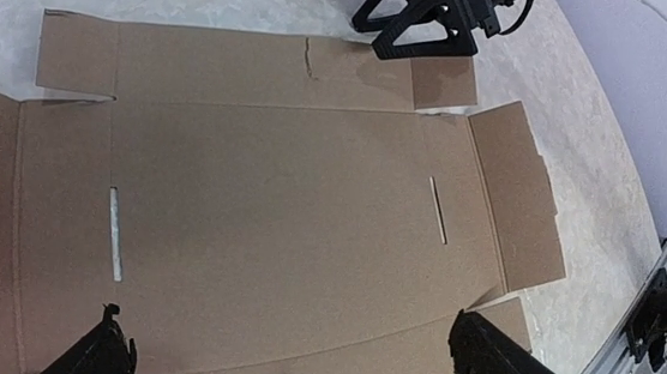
Is the gap between the fingertips and the box at (289,233) smaller than 6 inches? Answer yes or no.
Answer: no
